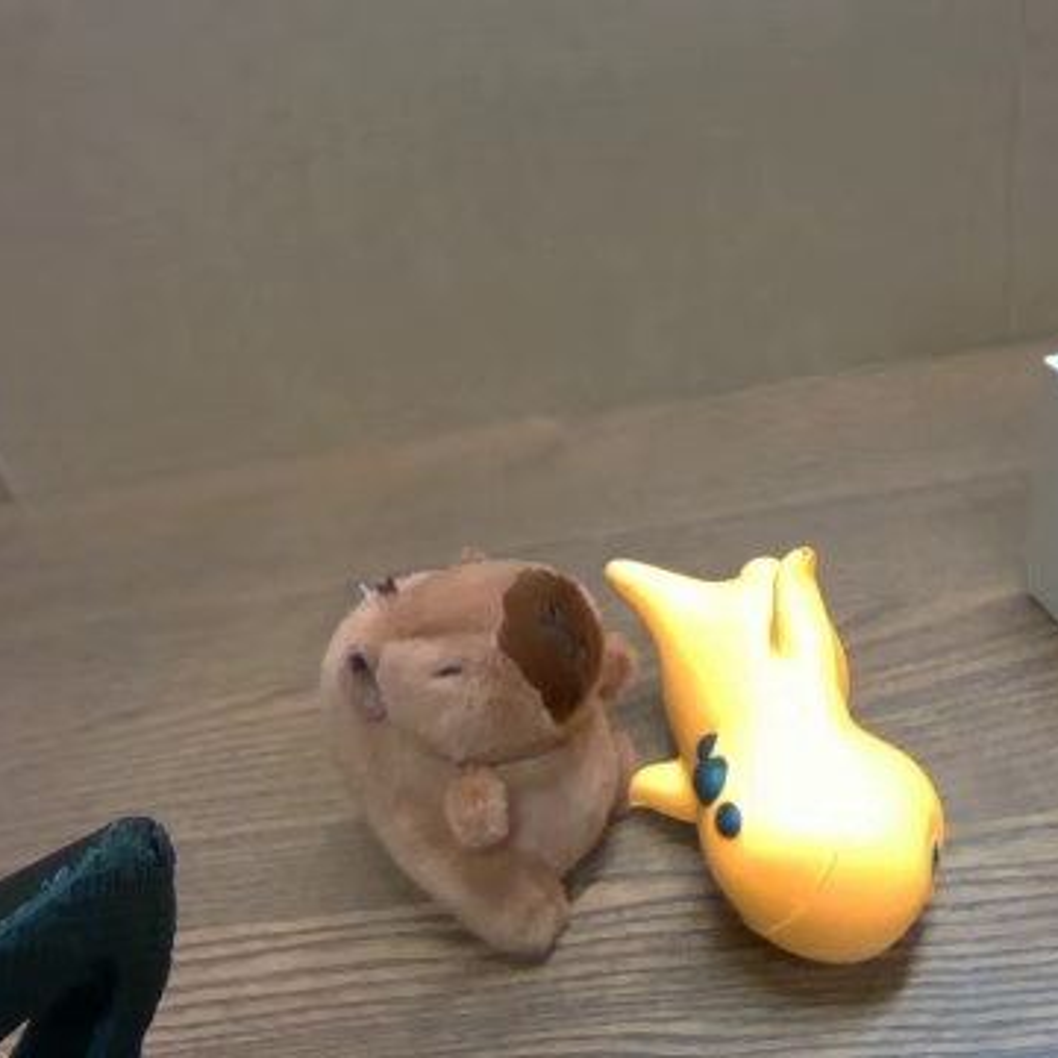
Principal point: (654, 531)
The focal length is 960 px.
What is the camera-relative position of the brown plush animal, in inches, with the axes x right, y up, z backward?
[-1.8, -1.4, -9.7]
Give the 3D coordinates of the yellow toy relative to the camera origin, in inches, with the axis convention x right, y up, z backward.
[1.5, -2.6, -9.4]
